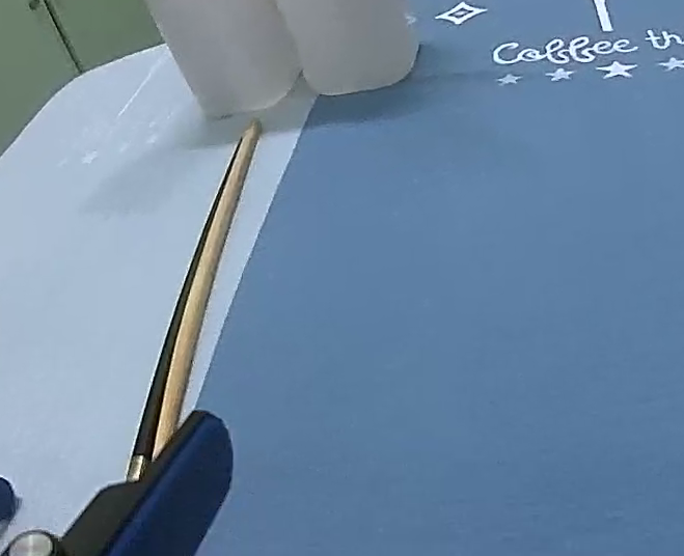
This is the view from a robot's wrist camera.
(1) What's the depth to point 398,64, in cm? Format: JSON
Solution: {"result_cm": 33.8}
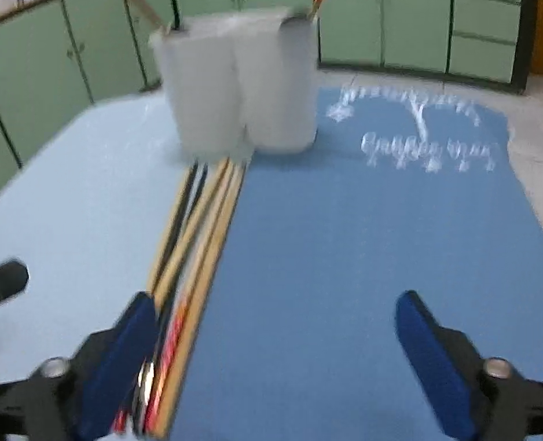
(2) What's the depth to point 278,302, in cm? Format: JSON
Solution: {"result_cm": 20.9}
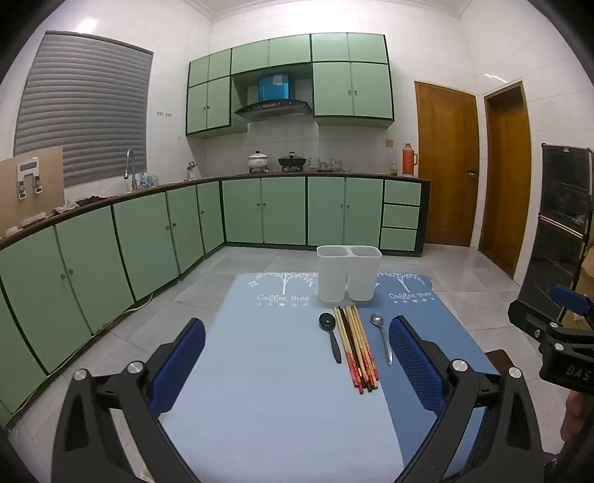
(3) What's the depth to point 308,315, in cm? Format: JSON
Solution: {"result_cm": 49.5}
